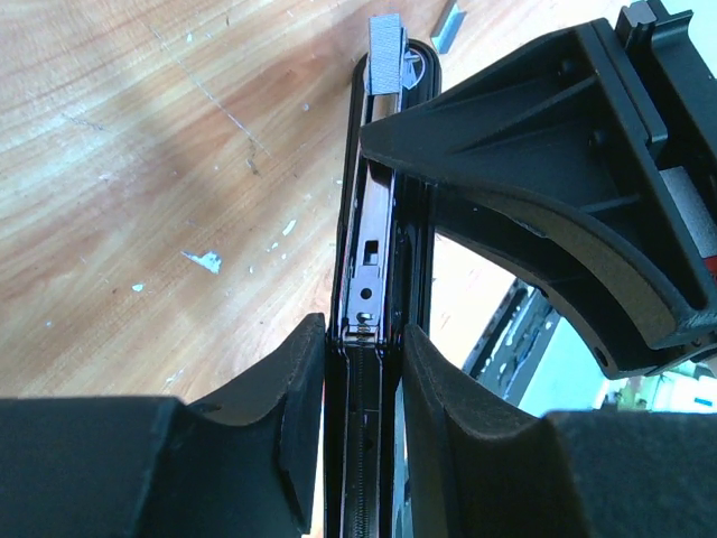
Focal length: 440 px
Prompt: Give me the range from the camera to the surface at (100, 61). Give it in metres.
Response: 0.133 metres.

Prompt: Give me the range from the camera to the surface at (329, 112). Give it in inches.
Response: 8.2 inches.

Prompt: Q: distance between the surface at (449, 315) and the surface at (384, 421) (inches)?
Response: 8.1 inches.

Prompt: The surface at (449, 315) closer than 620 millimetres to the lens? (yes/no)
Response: Yes.

